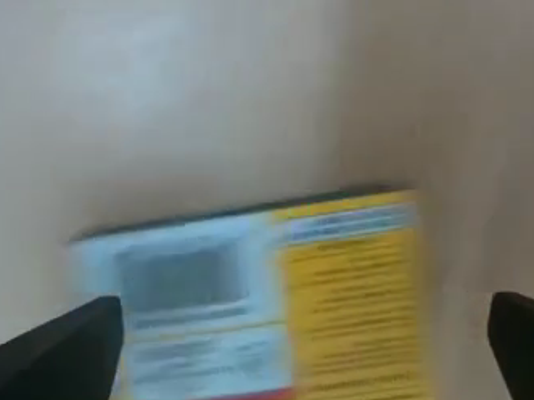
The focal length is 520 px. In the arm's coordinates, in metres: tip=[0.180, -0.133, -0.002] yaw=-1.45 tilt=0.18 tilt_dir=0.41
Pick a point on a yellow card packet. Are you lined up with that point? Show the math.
Yellow card packet: at (279, 341)
Going straight down, the gripper lands at: (313, 314)
Error right in the image ≈ -0.008 m
Error up in the image ≈ -0.007 m
Image right, in the arm's axes = (cos(yaw), sin(yaw)) = (cos(-1.45), sin(-1.45)) = (0.121, -0.993)
Image up, in the arm's axes = (-sin(yaw), cos(yaw)) = (0.993, 0.121)
Move = error right · image right + error up · image up = -0.008 · (0.121, -0.993) + (-0.007) · (0.993, 0.121) = (-0.008, 0.007) m
Target = tip + move = (0.180, -0.133) + (-0.008, 0.007) = (0.172, -0.126) m
Length of the move = √((-0.008)² + 0.007²) = 0.011 m
Lined up (within 0.02 m)? 0.011 < 0.02, so yes
